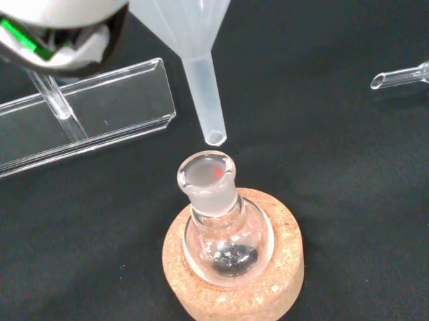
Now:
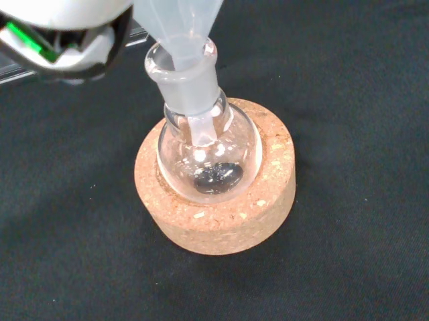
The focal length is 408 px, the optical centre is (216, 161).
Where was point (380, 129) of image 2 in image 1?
[376, 213]
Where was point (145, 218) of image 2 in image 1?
[170, 297]
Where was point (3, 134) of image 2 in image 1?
[40, 216]
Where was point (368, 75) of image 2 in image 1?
[363, 163]
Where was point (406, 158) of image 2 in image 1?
[401, 242]
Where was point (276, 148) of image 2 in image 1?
[286, 236]
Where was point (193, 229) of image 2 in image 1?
[216, 312]
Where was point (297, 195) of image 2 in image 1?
[306, 276]
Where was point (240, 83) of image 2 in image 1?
[251, 169]
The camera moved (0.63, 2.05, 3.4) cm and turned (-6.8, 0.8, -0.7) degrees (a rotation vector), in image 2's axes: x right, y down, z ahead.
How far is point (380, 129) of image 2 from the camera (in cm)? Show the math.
Match in image 1: (376, 213)
Lens distortion: small
Without the rotation = (376, 213) rotated by (6.8, -0.8, 0.7) degrees = (368, 166)
Shift in y = 166 - 129 = 37 px
Pixels from centre = 166 - 161 = 5 px
Depth = (focal length * move down - pixels from centre * move ahead) / shift = (408 * 2.05 - 5 * 3.4) / 37 = (836.4 - 17) / 37 = 819.4 / 37 = 22.1 cm
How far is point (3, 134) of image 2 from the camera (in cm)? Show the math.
Match in image 1: (40, 216)
Lens distortion: small
Without the rotation = (40, 216) rotated by (6.8, -0.8, 0.7) degrees = (34, 165)
Shift in x = 34 - 3 = 31 px
Pixels from centre = 34 - 216 = -182 px
Depth = (focal length * move right - pixels from centre * move ahead) / shift = (408 * 0.63 - (-182) * 3.4) / 31 = (257.04 - (-618.8)) / 31 = 875.84 / 31 = 28.3 cm
